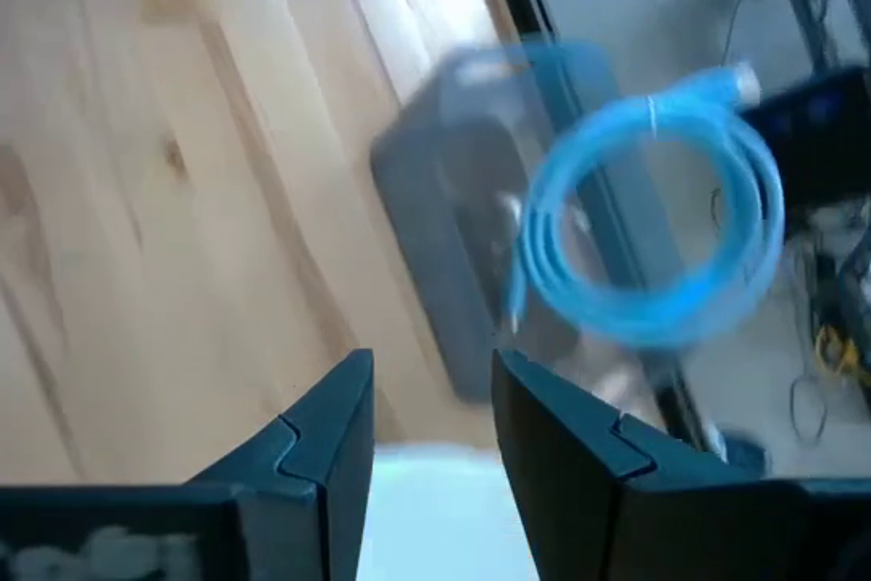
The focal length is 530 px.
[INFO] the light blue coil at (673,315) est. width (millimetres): 141
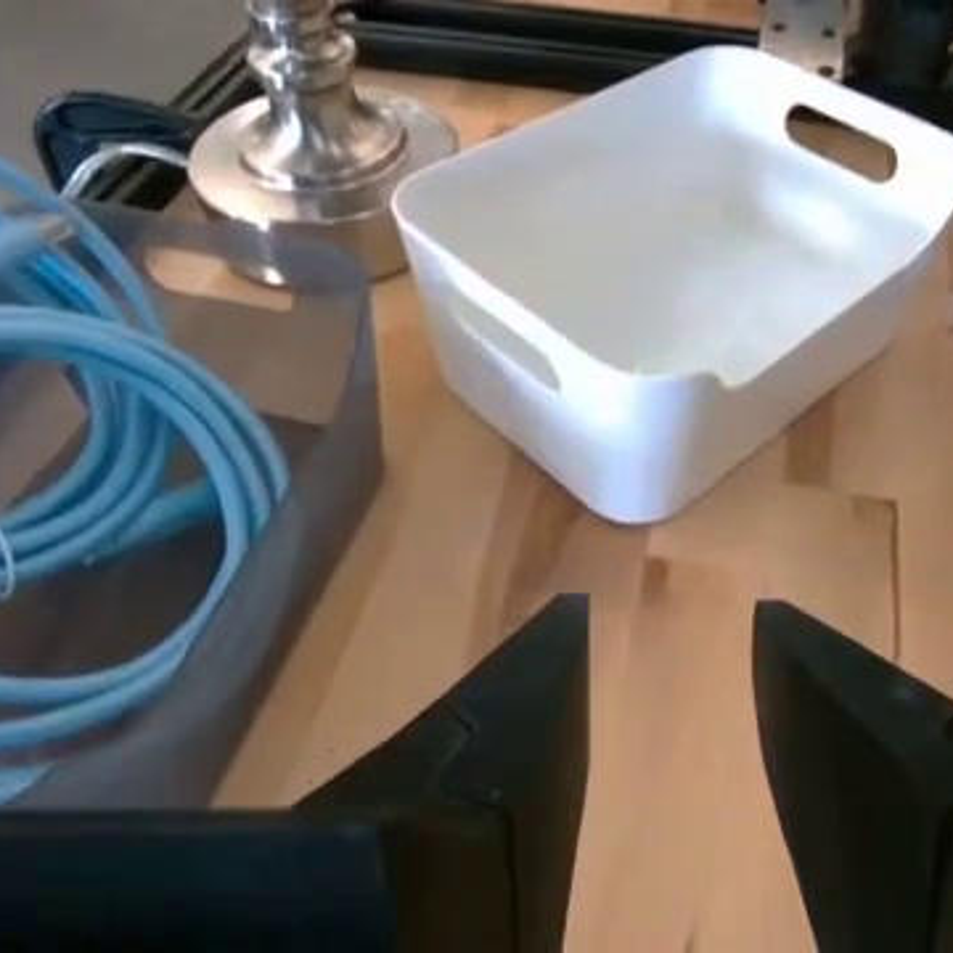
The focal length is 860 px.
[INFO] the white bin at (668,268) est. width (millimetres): 204
